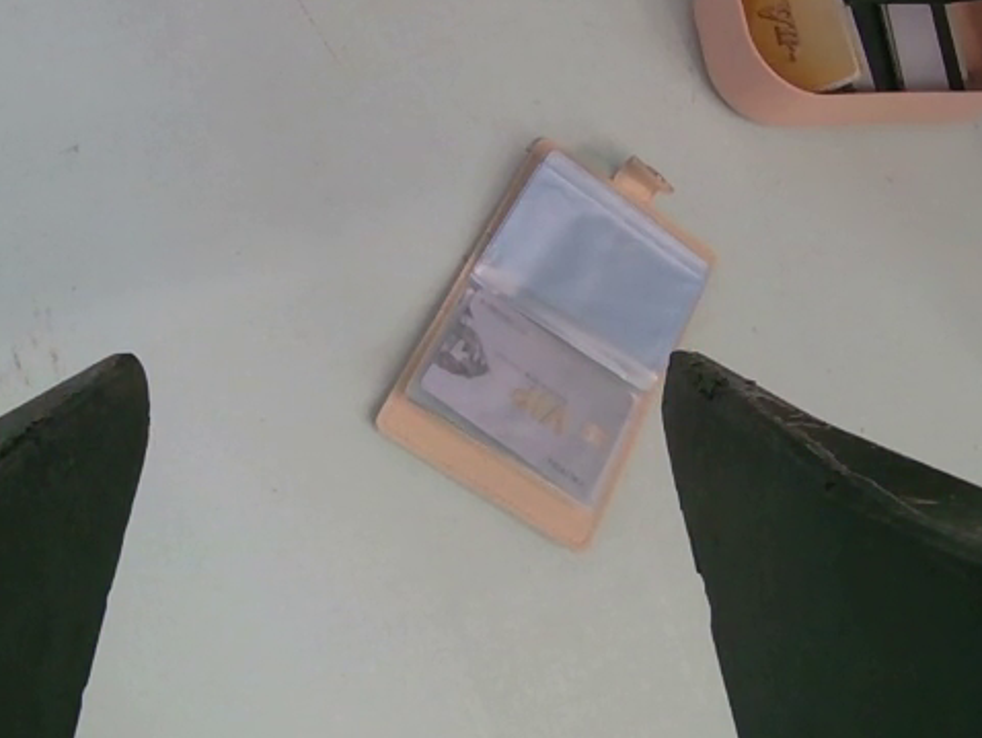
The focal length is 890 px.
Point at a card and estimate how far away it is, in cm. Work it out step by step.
Location: (508, 379)
Edges: (441, 338), (614, 449)
Span in pixels = √((614 - 441)² + (449 - 338)²) = 206 px
Physical span ≈ 8.9 cm
Depth = focal length · physical span / span in pixels = 890 · 8.9 / 206 = 38.5 cm
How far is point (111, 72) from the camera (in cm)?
37.6
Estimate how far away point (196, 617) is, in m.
0.331
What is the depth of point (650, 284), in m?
0.404
